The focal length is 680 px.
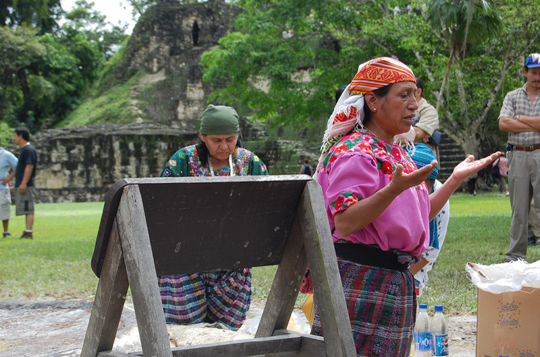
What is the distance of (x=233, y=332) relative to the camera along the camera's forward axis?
3736mm

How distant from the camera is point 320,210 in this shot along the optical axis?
223 centimetres

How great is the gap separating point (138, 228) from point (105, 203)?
137mm

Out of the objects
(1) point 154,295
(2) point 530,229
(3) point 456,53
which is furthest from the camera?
(3) point 456,53

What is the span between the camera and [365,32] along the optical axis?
18172 mm

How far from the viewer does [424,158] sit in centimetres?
338

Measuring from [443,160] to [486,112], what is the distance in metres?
5.95

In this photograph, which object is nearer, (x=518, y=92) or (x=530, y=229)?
(x=518, y=92)

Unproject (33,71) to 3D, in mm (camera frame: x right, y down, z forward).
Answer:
(-14386, -6526, 41312)

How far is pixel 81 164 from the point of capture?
98.3 feet

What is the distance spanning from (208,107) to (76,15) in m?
47.6

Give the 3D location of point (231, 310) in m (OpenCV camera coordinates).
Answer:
(-0.22, 0.74, 3.83)

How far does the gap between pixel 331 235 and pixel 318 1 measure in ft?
52.5

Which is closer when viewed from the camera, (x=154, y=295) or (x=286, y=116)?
(x=154, y=295)

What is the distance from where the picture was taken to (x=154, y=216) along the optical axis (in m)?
2.02

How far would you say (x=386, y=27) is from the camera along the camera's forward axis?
17734mm

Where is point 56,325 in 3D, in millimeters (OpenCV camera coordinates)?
(-1516, 1044, 4820)

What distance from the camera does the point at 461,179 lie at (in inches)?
102

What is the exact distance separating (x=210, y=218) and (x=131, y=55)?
139ft

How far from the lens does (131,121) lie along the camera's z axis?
37.2 meters

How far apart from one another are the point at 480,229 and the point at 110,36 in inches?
2041

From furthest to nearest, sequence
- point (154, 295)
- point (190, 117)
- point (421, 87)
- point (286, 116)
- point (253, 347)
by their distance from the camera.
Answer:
point (190, 117) → point (286, 116) → point (421, 87) → point (253, 347) → point (154, 295)

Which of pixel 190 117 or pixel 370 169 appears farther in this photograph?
pixel 190 117
